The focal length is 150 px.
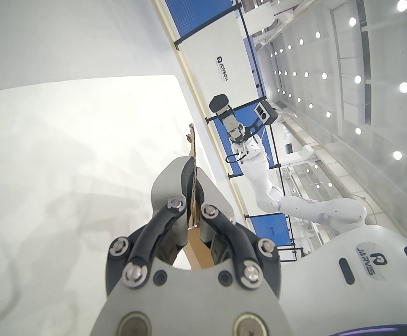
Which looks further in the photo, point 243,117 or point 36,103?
point 243,117

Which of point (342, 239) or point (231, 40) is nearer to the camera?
point (342, 239)

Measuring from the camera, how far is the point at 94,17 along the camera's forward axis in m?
1.093

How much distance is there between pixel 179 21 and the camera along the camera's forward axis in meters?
2.378

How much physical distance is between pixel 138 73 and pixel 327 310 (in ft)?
6.414

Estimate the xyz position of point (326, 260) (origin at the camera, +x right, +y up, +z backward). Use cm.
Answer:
(38.8, -26.3, -41.8)

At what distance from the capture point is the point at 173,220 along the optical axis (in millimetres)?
83

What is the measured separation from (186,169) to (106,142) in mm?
225

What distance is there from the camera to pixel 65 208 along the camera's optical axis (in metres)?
0.192

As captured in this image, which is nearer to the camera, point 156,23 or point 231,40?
point 156,23

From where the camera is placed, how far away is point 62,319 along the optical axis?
0.492ft

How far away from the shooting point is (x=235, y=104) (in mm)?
2891

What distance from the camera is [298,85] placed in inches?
220.69

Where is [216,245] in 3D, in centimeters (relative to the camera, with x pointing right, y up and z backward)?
(1.2, -4.2, -8.5)

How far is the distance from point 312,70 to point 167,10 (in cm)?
486.4

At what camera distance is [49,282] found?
15.4 cm

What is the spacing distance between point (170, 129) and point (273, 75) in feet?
24.619
